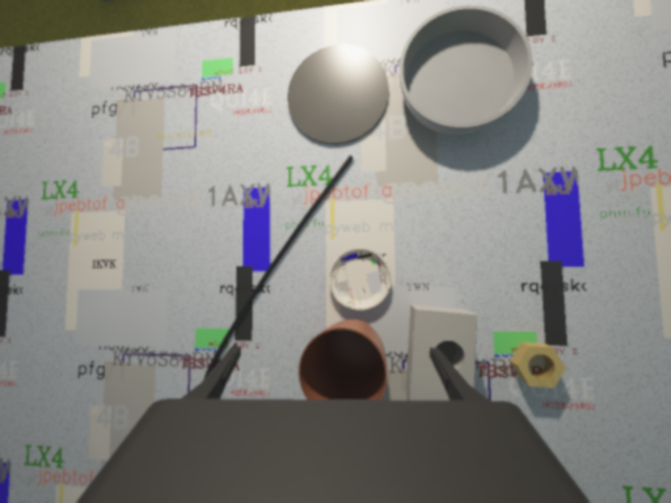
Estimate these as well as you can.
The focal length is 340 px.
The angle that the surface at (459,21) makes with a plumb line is 11 degrees.
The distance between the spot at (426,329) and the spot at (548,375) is 11 cm.
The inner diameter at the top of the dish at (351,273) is 5 cm.
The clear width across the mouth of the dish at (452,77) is 11 cm.
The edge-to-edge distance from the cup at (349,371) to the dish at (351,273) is 1 cm.
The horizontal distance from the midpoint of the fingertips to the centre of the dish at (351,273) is 3 cm.
